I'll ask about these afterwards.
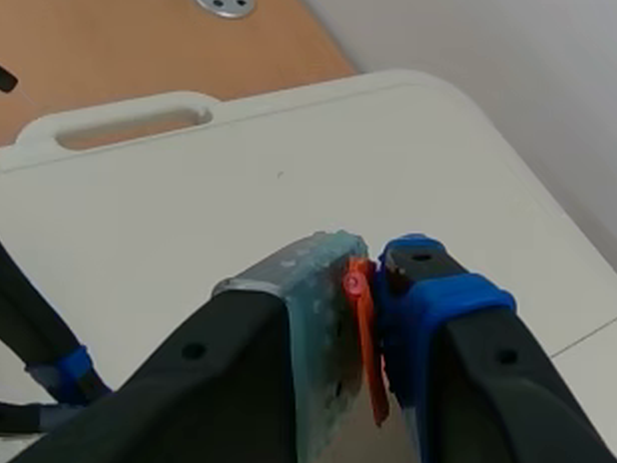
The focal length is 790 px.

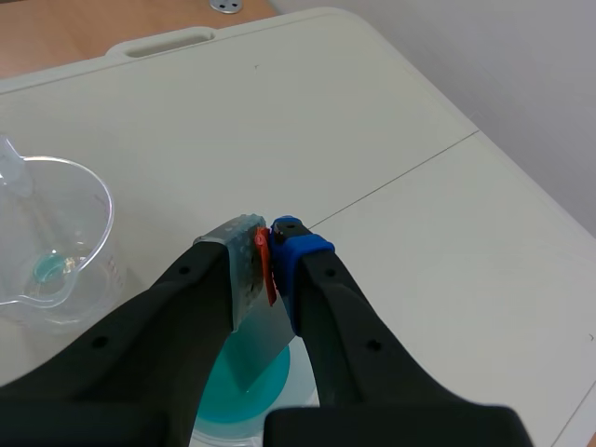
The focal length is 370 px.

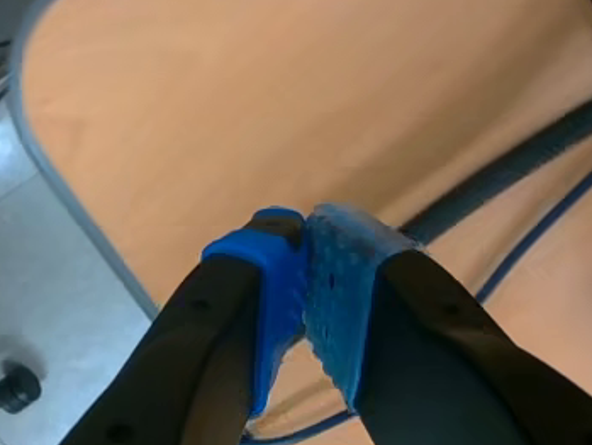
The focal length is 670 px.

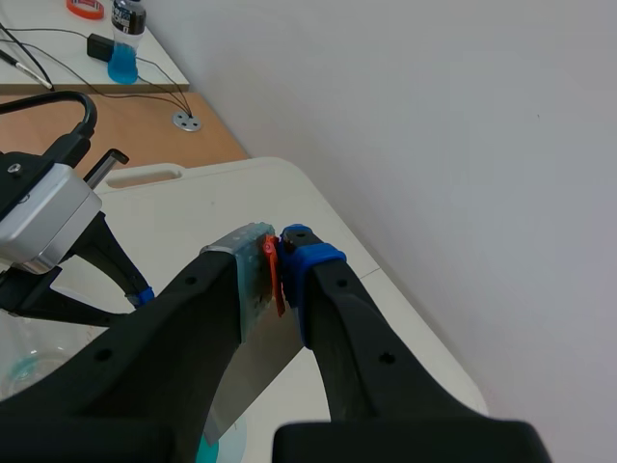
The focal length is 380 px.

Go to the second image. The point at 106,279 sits 27.0 cm from the camera.
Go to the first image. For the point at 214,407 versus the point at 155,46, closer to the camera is the point at 214,407.
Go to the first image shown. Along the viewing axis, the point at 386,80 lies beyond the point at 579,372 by 12.1 cm.
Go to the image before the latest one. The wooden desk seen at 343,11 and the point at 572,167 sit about 12.9 cm from each other.
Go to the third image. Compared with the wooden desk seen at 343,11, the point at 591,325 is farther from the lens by 5.4 cm.
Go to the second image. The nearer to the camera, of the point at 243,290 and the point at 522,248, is the point at 243,290.
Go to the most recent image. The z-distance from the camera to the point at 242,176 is 60.5 cm.
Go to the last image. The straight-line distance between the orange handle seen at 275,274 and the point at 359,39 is 66.5 cm.
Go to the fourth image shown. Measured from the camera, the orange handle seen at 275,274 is 12.4 cm away.
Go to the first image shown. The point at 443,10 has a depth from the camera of 81.6 cm.
